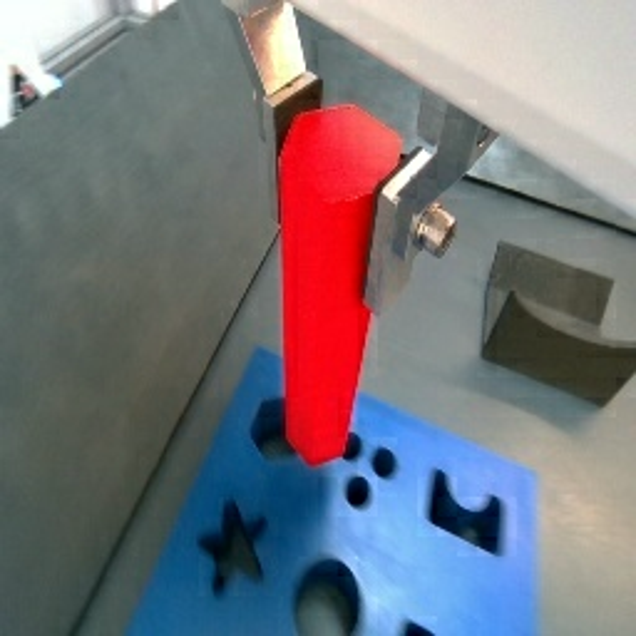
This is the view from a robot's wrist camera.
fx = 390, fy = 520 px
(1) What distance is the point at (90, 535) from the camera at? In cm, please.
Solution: Roughly 27.5 centimetres from the viewpoint.
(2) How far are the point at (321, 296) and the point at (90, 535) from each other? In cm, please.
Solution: Looks like 23.9 centimetres.
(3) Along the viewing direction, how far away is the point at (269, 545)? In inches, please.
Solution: It's 9.8 inches away.
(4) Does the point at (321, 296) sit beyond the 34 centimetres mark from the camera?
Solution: No
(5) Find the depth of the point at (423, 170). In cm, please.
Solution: Somewhere near 10.9 centimetres.
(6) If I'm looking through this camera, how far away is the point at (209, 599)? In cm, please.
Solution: 23.4 centimetres or so.
